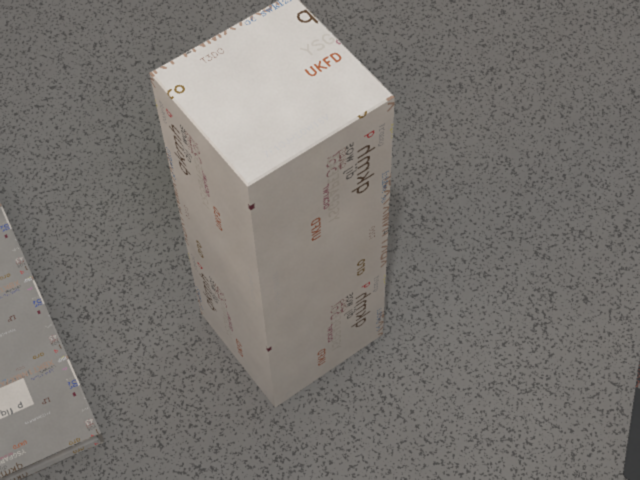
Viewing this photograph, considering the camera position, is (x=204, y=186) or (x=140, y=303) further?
(x=140, y=303)

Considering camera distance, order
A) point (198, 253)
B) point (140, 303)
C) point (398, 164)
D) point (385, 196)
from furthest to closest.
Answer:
point (398, 164) > point (140, 303) > point (198, 253) > point (385, 196)

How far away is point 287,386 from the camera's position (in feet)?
1.977

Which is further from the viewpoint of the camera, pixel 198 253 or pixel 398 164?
pixel 398 164

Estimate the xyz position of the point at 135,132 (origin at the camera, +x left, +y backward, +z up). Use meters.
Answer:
(0.105, -0.704, 0.061)

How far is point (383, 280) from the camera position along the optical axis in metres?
0.584

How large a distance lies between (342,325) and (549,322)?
115mm

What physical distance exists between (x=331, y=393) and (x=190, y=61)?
209 mm

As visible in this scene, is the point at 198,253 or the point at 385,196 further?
the point at 198,253

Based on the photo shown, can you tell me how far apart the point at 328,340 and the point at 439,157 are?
149 millimetres

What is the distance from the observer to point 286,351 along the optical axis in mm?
572

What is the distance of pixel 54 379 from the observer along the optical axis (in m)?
0.611

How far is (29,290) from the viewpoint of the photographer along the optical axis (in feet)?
2.092

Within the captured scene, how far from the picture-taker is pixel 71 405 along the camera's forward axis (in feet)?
1.979

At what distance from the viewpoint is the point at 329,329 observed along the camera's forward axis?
585 millimetres

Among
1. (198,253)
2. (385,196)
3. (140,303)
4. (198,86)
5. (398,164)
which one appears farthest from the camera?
(398,164)

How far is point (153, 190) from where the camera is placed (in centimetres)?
68.3

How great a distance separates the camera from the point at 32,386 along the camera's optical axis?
23.98 inches

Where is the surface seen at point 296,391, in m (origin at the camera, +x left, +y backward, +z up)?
(0.012, -0.614, -0.075)

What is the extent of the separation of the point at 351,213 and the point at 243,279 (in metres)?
0.055

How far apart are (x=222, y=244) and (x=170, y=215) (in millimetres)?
156

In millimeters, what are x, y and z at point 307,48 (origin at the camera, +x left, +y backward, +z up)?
(5, -479, 74)

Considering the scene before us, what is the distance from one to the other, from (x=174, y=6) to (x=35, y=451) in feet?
0.970
